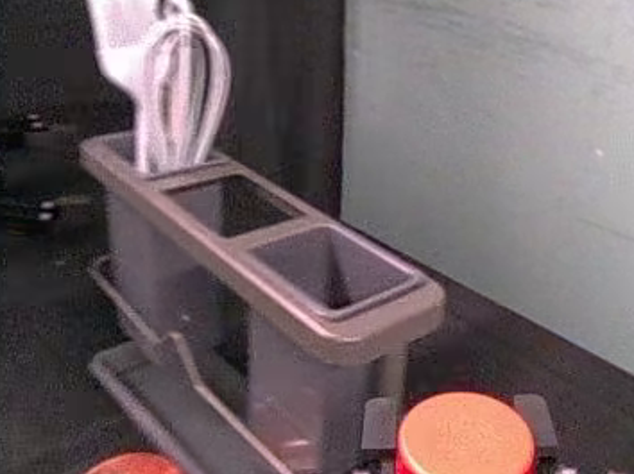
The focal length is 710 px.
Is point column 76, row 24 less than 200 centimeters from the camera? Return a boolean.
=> true
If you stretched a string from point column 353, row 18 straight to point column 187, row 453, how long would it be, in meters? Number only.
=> 0.75
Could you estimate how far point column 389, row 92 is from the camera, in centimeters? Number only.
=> 99
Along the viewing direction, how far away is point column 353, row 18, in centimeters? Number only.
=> 100
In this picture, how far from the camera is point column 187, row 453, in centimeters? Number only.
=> 40
